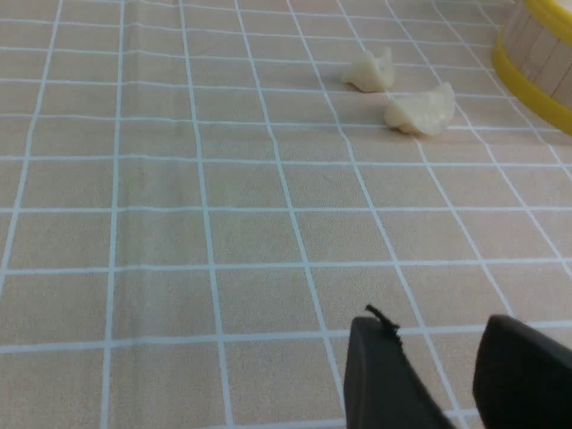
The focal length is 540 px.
Which horizontal direction in the frame leads the steamer to the white dumplings?

left

In terms of width, is the white dumplings larger than 5 cm? (yes/no)

no

